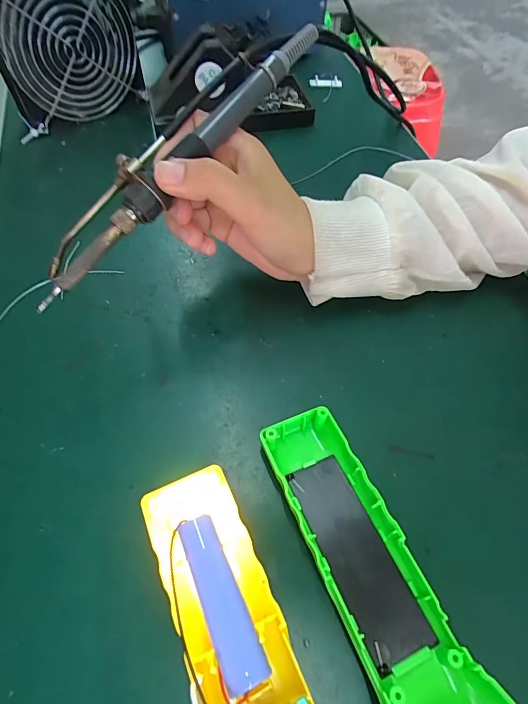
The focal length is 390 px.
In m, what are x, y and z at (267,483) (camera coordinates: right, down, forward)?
(0.002, 0.074, 0.217)

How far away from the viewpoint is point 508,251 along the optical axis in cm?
26.6

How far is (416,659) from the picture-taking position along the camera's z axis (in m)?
0.166

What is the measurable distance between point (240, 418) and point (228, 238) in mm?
120

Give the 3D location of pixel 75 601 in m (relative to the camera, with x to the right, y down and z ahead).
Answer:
(-0.089, 0.117, 0.183)

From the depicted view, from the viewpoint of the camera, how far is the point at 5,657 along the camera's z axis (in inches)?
6.77

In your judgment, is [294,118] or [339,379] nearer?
[339,379]

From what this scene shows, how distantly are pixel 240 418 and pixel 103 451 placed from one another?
0.080m

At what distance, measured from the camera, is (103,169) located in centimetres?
36.6

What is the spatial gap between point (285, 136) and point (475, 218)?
227 mm

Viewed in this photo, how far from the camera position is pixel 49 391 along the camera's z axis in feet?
0.782

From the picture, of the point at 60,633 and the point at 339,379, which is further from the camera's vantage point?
the point at 339,379

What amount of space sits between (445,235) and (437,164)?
5.2 centimetres

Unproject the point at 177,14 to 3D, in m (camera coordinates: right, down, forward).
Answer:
(-0.089, -0.348, 0.400)

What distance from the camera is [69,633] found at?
0.580 feet

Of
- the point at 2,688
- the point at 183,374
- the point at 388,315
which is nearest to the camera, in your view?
the point at 2,688

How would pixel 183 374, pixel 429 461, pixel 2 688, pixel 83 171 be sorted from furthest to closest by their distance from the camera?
pixel 83 171, pixel 183 374, pixel 429 461, pixel 2 688

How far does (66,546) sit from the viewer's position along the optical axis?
194 millimetres

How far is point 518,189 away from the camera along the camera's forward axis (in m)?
0.255

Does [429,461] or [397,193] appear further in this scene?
[397,193]

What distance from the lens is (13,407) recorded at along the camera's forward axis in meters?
0.231

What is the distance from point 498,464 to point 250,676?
6.75 inches

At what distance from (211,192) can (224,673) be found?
0.207m
